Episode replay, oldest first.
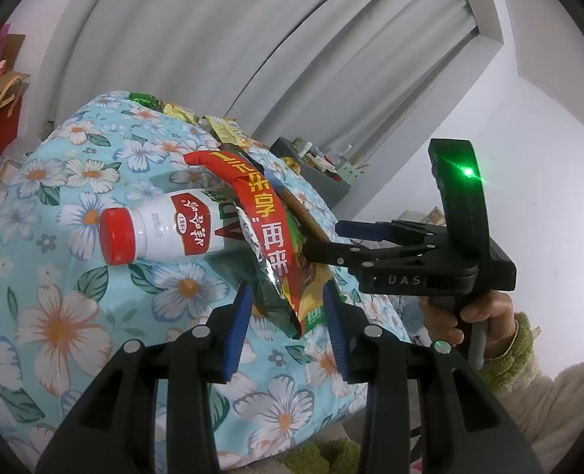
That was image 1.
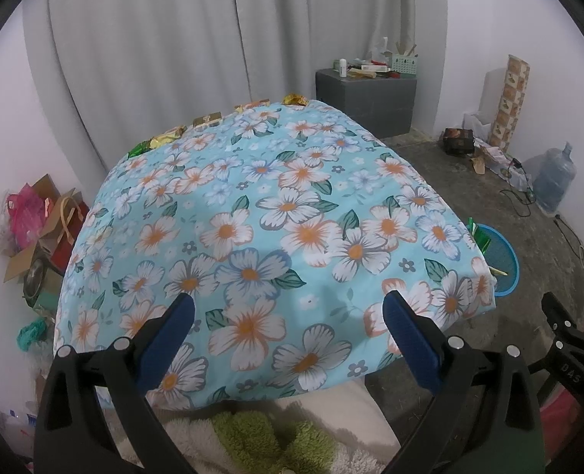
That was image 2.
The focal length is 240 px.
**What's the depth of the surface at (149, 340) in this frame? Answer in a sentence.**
In this image, the depth of the surface at (149, 340) is roughly 0.07 m.

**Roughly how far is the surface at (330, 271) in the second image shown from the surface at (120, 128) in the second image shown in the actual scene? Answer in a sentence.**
From the surface at (330, 271) in the second image shown to the surface at (120, 128) in the second image shown it is 1.27 m.

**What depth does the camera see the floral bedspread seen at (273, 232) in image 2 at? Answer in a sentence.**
Seen from the camera, the floral bedspread seen at (273, 232) in image 2 lies at a depth of 0.26 m.

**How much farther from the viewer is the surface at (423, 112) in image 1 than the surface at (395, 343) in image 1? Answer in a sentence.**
The depth gap between the surface at (395, 343) in image 1 and the farther surface at (423, 112) in image 1 is 1.37 m.

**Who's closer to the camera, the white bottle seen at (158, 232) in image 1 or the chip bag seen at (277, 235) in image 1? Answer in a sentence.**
For the white bottle seen at (158, 232) in image 1 versus the chip bag seen at (277, 235) in image 1, closer to the camera is the white bottle.

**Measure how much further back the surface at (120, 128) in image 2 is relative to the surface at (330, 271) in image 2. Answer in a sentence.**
How much farther the surface at (120, 128) in image 2 is than the surface at (330, 271) in image 2 from the camera: 0.66 m.

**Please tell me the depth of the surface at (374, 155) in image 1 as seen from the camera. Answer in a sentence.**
The z-distance from the camera to the surface at (374, 155) in image 1 is 1.71 m.

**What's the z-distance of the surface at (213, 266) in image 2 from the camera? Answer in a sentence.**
The estimated depth of the surface at (213, 266) in image 2 from the camera is 0.24 m.

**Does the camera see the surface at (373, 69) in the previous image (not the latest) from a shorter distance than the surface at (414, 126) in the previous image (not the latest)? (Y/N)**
Y.

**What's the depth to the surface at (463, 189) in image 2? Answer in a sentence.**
Looking through the camera, the surface at (463, 189) in image 2 is about 1.01 m away.

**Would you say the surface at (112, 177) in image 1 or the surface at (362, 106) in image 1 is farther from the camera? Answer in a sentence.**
Comparing how far the surface at (112, 177) in image 1 and the surface at (362, 106) in image 1 are from the camera, the farther is the surface at (362, 106) in image 1.

